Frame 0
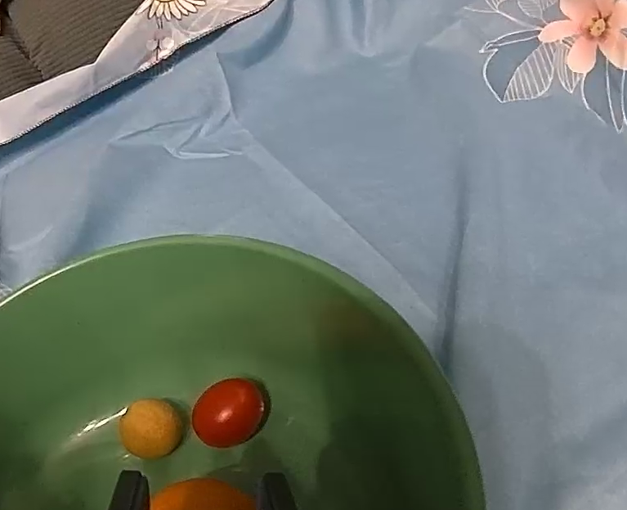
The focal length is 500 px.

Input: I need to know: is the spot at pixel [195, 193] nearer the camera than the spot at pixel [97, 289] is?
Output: No.
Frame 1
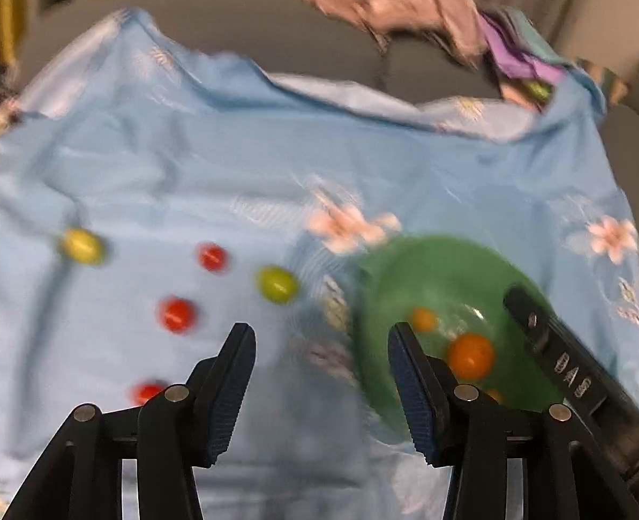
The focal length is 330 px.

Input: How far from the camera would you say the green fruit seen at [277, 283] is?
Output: 0.294 m.
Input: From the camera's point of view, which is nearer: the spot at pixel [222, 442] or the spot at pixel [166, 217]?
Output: The spot at pixel [222, 442].
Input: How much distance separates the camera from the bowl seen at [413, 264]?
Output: 0.311 m.
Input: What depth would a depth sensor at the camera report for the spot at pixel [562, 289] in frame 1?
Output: 0.423 m.
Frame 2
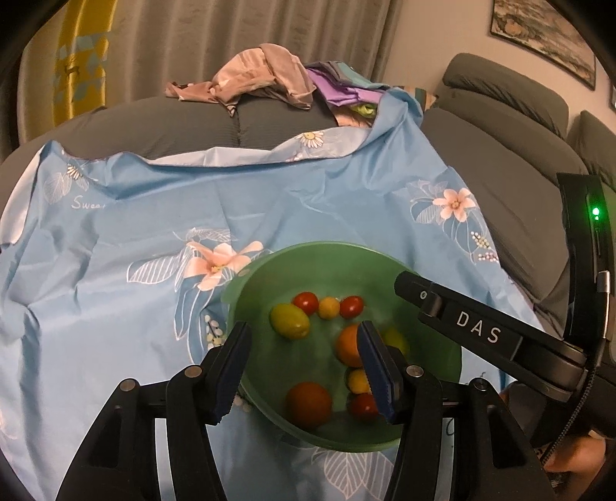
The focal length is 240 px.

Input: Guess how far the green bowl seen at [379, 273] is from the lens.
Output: 0.267 m.
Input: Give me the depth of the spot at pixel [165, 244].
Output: 0.310 m.
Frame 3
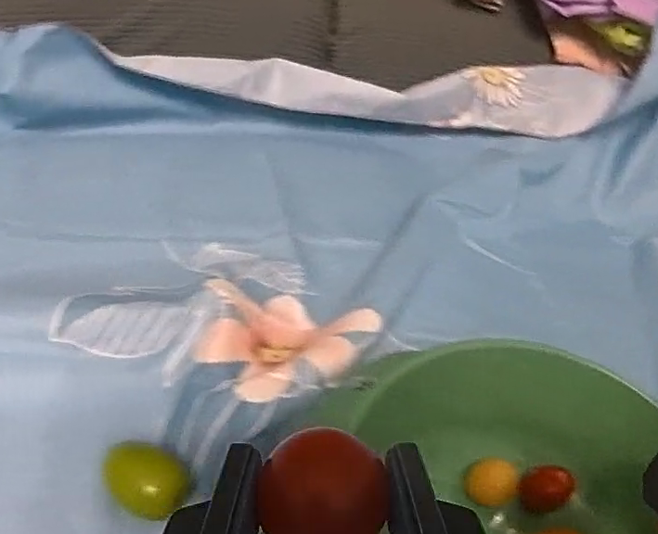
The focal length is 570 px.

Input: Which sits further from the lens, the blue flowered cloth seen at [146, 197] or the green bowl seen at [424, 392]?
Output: The blue flowered cloth.
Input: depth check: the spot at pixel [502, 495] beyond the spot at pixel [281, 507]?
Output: Yes.
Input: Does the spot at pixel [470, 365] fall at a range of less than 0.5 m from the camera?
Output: Yes.
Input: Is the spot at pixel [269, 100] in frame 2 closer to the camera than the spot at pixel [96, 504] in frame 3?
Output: No.
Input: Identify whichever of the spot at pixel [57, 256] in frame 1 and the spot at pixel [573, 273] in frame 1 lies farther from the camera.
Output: The spot at pixel [573, 273] in frame 1.
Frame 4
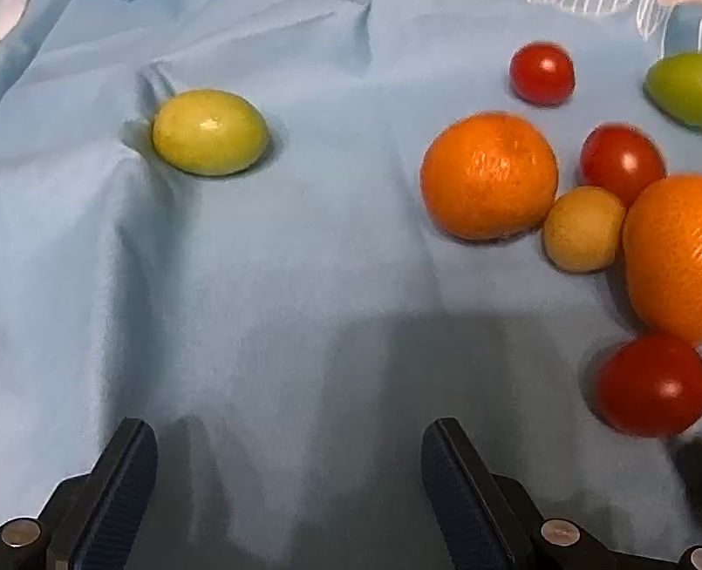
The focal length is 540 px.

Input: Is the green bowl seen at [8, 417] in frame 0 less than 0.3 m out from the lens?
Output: Yes.
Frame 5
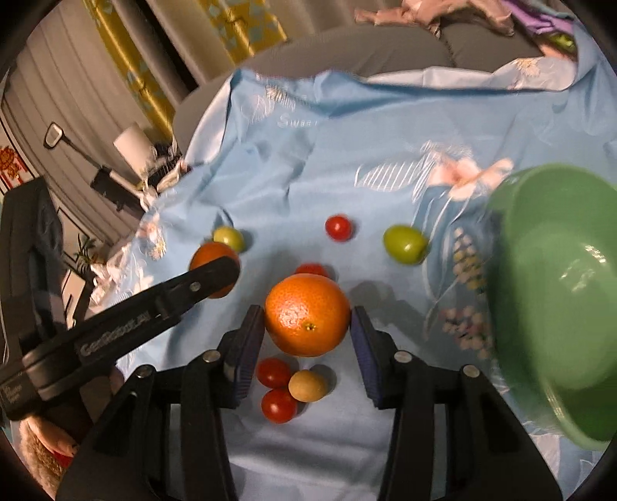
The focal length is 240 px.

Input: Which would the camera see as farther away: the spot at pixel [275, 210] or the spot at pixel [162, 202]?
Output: The spot at pixel [162, 202].
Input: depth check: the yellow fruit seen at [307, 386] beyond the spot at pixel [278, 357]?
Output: No.
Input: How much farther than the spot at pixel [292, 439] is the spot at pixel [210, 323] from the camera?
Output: 0.101 m.
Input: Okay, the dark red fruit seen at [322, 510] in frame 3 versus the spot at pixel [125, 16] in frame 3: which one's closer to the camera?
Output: The dark red fruit seen at [322, 510] in frame 3.
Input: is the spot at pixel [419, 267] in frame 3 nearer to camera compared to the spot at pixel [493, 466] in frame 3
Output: No.
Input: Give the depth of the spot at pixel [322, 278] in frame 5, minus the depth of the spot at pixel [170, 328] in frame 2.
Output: -0.106 m.
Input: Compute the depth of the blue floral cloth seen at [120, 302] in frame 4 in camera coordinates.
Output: 0.139 m.
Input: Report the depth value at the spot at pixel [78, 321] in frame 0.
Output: 0.185 m.
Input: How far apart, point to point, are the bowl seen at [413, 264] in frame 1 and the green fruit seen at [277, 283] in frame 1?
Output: 0.131 m.
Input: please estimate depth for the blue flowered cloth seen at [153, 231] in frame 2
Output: 0.329 m.
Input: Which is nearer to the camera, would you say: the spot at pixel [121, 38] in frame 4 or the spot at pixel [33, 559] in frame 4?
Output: The spot at pixel [33, 559] in frame 4.
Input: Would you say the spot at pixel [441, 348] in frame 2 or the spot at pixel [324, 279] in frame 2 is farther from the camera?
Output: The spot at pixel [324, 279] in frame 2.
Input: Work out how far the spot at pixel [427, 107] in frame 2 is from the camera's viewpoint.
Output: 0.723 m.
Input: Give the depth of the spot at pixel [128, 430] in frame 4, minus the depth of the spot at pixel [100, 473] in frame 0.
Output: -0.087 m.
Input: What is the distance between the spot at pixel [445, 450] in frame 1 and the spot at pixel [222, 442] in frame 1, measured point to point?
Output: 0.055 m.
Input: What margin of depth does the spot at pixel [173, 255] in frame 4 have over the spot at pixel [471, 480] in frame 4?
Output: 0.084 m.
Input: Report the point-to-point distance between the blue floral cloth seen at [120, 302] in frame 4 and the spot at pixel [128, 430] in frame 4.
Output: 0.049 m.
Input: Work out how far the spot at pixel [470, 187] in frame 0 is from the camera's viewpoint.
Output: 0.277 m.
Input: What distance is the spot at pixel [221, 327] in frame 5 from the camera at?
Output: 0.230 m.
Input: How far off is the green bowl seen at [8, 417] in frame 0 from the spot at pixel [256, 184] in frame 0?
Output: 0.216 m.
